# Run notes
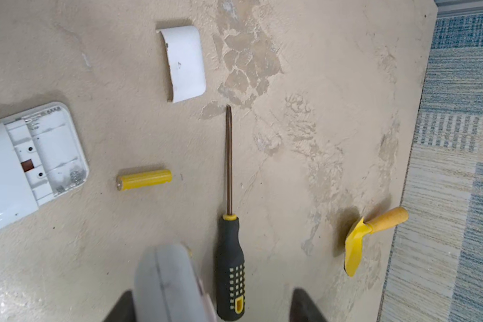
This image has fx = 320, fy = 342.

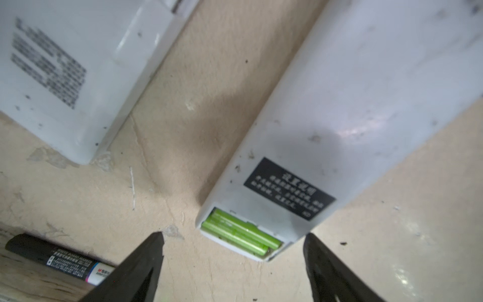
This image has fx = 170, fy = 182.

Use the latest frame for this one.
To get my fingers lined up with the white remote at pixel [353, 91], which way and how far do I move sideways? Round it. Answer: Right 4 centimeters.
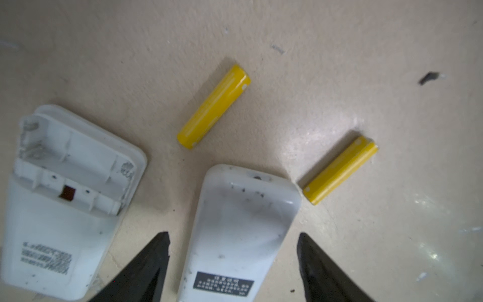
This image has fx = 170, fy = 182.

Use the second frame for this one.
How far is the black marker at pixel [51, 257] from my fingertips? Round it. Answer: Roughly 19 centimeters.
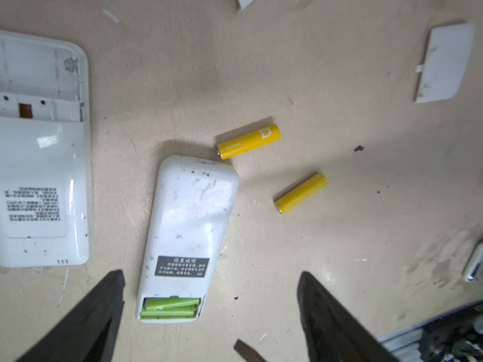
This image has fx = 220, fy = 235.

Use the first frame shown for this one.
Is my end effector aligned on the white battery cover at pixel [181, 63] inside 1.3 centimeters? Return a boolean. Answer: False
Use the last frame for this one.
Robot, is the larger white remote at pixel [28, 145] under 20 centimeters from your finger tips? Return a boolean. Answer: True
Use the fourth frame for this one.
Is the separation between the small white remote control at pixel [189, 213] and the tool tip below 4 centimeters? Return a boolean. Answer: False
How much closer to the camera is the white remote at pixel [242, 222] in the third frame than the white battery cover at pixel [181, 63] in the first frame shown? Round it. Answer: 16 centimeters.
